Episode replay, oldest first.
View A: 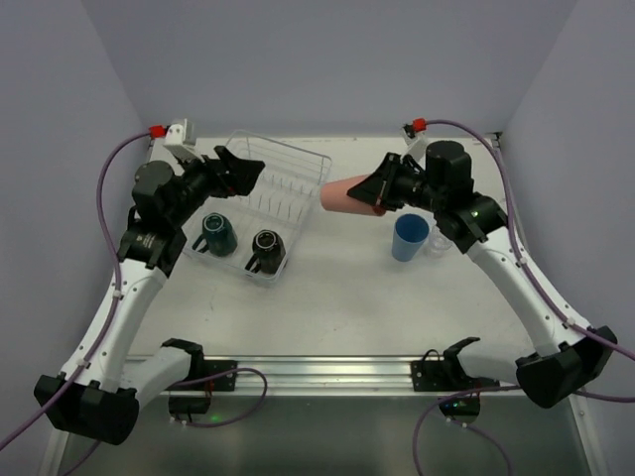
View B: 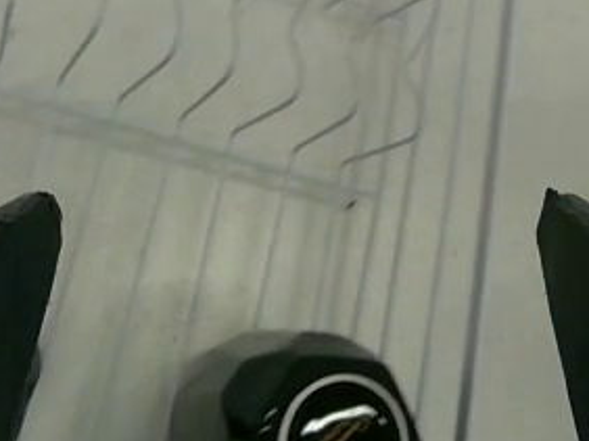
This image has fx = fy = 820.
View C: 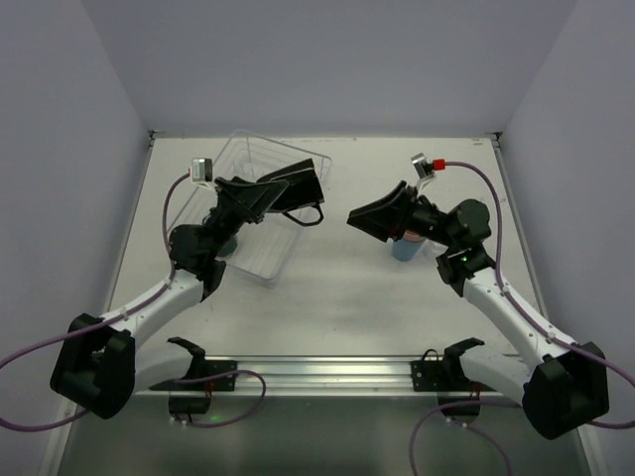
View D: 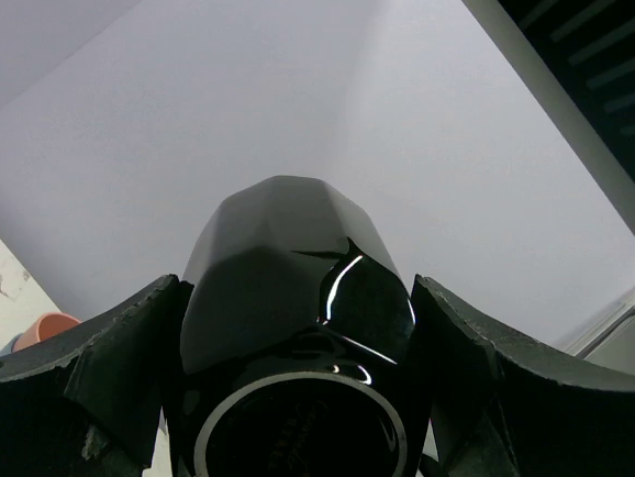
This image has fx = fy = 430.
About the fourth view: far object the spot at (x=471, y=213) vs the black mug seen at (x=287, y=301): spot at (x=471, y=213)
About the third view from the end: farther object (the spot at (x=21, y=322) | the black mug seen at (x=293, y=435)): black mug seen at (x=293, y=435)
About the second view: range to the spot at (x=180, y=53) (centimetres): 43.6
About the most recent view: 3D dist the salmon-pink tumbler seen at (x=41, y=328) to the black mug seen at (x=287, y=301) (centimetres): 40.9
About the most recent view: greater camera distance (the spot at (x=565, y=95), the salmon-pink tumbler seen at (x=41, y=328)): spot at (x=565, y=95)
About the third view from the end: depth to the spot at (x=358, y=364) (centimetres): 29.5
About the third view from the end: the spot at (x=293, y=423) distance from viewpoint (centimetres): 28.2
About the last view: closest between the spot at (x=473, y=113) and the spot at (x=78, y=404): spot at (x=78, y=404)
